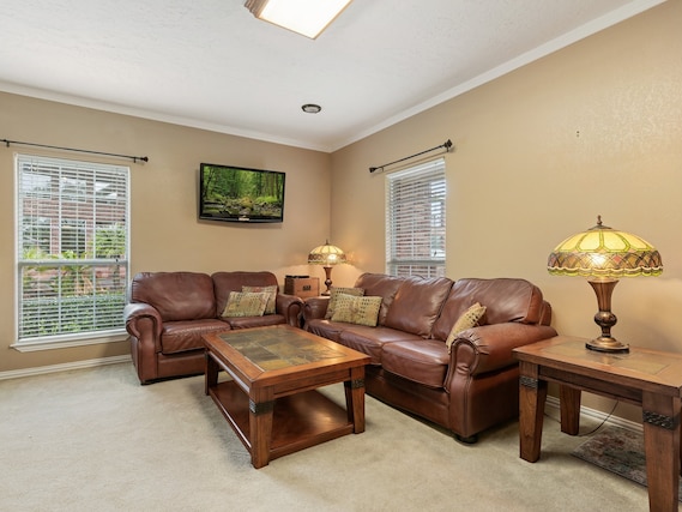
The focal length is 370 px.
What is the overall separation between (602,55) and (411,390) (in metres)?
2.59

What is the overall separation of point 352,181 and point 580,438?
12.0 feet

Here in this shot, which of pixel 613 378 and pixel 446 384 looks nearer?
pixel 613 378

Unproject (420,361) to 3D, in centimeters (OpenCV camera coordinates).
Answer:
(51, 68, 234)

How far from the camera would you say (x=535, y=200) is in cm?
279

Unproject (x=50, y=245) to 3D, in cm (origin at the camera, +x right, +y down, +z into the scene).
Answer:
(-284, -11, 371)

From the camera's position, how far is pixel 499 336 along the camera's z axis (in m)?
2.15

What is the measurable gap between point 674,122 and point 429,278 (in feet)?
6.54

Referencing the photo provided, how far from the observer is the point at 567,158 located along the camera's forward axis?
8.49 ft

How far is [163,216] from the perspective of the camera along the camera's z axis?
420 centimetres

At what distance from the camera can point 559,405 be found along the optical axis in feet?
8.55

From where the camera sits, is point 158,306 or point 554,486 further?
point 158,306

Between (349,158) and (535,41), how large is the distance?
267 cm

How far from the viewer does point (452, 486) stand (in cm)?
175

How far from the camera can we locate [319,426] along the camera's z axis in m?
2.31

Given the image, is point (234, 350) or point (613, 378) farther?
point (234, 350)

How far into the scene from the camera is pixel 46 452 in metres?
2.14

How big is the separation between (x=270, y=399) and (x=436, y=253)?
2315mm

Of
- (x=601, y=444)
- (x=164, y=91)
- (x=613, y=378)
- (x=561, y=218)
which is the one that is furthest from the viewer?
(x=164, y=91)

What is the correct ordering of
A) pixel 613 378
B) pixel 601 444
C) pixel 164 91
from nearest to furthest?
pixel 613 378 → pixel 601 444 → pixel 164 91

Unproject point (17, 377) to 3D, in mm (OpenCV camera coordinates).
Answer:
(-2990, 1121, 3509)

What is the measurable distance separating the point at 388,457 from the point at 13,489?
6.02 feet

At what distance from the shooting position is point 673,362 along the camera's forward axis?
167cm
